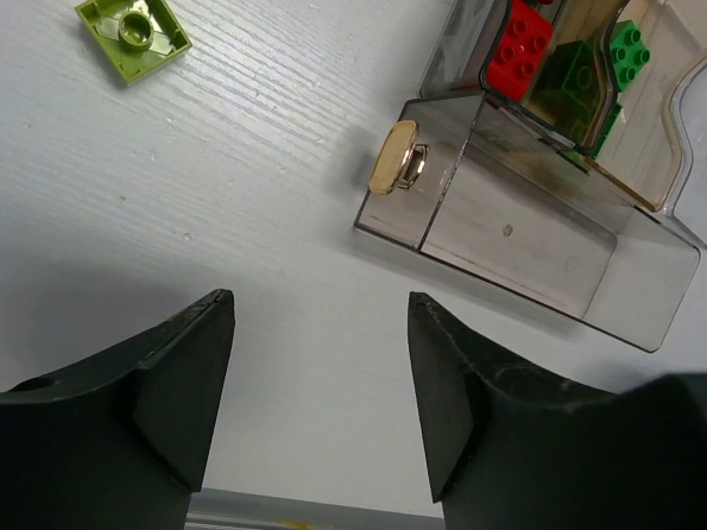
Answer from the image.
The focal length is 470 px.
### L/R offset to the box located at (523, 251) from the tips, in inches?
right by 5.4 inches

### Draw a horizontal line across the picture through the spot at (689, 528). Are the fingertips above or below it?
above

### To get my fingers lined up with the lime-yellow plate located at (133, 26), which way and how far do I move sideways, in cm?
left by 7.9 centimetres

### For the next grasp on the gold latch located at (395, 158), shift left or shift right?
right

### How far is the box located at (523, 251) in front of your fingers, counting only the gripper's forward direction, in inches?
about 4.9 inches

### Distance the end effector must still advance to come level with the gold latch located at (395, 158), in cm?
about 9.6 centimetres

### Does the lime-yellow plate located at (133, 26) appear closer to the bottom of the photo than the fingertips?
no

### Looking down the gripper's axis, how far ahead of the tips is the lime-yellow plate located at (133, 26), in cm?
about 11.0 centimetres

